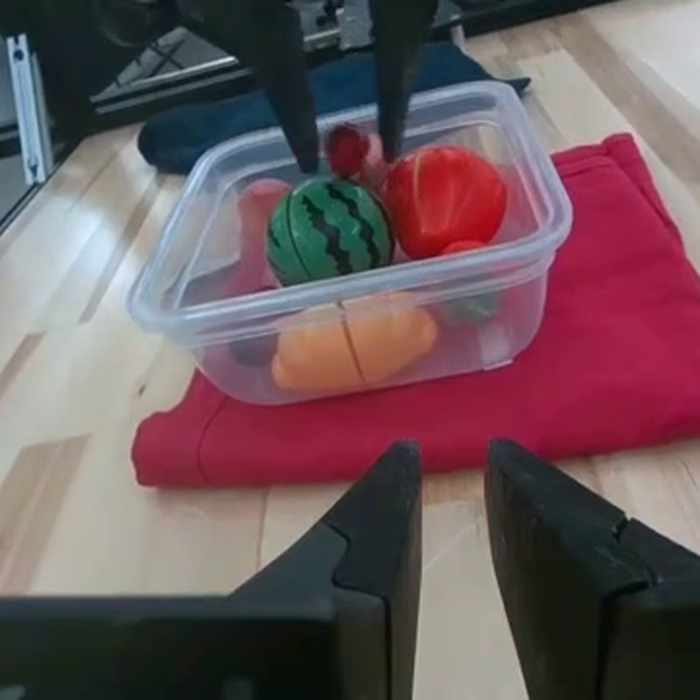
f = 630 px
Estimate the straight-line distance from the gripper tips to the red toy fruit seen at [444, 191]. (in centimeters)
21 centimeters.
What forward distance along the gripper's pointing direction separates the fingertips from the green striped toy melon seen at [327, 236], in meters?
That'd be 0.19 meters.
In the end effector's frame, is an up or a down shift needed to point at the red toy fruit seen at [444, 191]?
To aim directly at the red toy fruit seen at [444, 191], the end effector must shift, in its own frame, up.
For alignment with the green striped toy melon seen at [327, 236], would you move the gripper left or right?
Left for the green striped toy melon seen at [327, 236].
